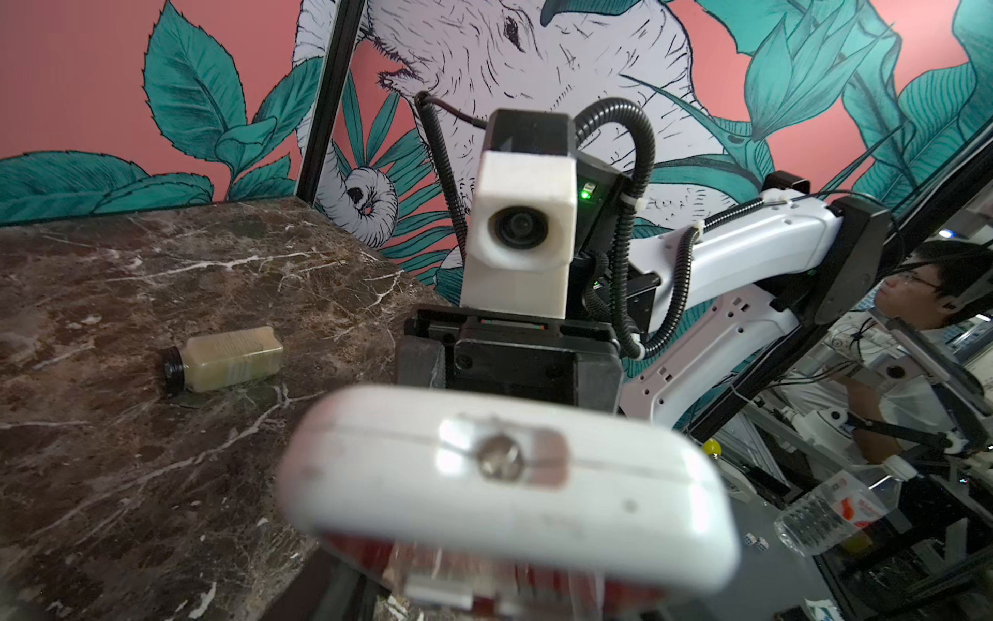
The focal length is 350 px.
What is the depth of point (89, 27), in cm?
41.4
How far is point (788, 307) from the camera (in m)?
0.333
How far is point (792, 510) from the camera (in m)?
0.651
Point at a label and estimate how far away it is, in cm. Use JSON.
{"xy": [853, 501], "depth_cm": 56.8}
